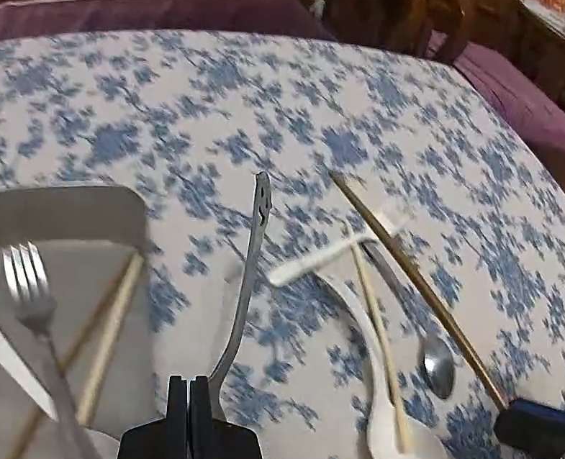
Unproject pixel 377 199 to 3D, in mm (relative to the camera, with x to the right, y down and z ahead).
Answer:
(89, -29, 407)

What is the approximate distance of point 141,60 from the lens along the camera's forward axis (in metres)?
0.502

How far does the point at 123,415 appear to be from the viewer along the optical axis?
0.714 feet

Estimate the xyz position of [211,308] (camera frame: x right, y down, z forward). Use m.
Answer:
(-0.046, 0.052, 0.284)

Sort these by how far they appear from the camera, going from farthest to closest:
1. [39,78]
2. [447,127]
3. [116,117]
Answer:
[447,127] > [39,78] > [116,117]

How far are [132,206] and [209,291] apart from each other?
3.02 inches

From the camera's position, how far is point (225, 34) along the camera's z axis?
0.604 metres

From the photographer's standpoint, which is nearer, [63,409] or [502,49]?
[63,409]

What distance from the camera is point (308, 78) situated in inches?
21.79

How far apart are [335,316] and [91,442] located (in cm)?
18.1

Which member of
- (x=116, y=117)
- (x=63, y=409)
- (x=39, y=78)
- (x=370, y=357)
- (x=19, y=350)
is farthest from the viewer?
(x=39, y=78)

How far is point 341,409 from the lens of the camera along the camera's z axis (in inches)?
10.10

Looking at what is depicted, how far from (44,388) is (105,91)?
0.342 metres

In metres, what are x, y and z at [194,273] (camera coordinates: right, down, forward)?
(-0.060, 0.030, 0.300)

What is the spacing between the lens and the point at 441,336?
0.316 meters

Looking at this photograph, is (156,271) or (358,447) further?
(156,271)

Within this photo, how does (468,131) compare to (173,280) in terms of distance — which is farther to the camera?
(468,131)

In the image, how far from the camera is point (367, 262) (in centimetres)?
34.8

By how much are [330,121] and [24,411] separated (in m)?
0.413

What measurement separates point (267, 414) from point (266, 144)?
26.2 centimetres

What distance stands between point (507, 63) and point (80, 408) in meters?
1.560

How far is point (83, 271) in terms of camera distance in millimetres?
274

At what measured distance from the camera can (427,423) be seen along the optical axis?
26.4 centimetres
